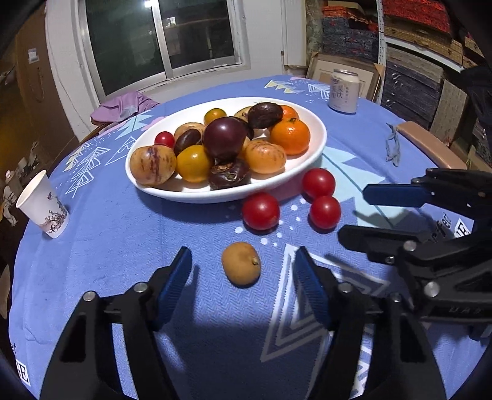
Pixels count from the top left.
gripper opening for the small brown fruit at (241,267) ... 0.024 metres
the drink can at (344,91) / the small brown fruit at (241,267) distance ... 0.365 metres
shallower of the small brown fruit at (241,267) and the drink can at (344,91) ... The small brown fruit
